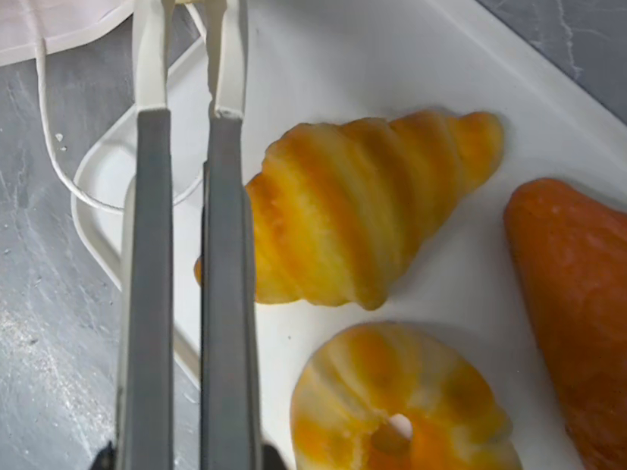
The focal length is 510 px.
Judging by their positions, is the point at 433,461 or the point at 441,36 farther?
the point at 441,36

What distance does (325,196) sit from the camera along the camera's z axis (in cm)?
22.0

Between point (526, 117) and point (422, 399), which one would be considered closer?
point (422, 399)

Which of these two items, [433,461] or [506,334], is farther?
[506,334]

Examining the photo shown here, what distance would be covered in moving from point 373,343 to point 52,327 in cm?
16.1

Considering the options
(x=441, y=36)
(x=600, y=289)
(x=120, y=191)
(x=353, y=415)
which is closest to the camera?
(x=353, y=415)

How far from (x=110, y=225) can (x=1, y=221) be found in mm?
65

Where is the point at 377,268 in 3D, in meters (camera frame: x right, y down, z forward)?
(0.023, 0.012, 0.226)

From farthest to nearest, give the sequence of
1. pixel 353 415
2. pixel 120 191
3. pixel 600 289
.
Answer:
1. pixel 120 191
2. pixel 600 289
3. pixel 353 415

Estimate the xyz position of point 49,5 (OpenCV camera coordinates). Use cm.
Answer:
(-12.4, -10.3, 21.5)

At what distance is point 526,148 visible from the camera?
0.919ft

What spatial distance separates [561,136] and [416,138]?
0.08m

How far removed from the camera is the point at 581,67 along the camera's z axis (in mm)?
290

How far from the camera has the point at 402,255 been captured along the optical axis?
23.3 centimetres

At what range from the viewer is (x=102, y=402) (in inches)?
9.96

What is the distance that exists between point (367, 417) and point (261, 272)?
2.62 inches

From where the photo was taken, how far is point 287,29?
274mm

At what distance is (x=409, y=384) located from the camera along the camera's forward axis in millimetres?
220

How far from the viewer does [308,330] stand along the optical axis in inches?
10.34

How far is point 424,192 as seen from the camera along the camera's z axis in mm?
234

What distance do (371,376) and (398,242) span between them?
0.169 feet

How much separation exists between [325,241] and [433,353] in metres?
0.06

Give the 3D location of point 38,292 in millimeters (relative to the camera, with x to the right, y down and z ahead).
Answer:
(-147, 30, 253)
